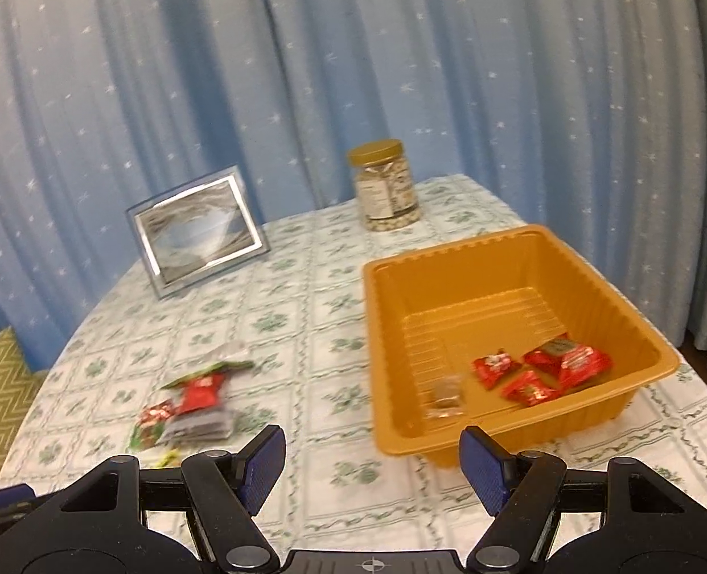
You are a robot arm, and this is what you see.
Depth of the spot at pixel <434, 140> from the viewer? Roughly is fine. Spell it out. Ninety-one centimetres
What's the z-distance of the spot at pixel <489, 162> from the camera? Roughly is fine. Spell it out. One hundred one centimetres
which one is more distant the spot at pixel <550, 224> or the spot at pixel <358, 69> The spot at pixel <550, 224>
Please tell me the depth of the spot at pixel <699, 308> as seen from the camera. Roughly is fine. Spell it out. One hundred twelve centimetres
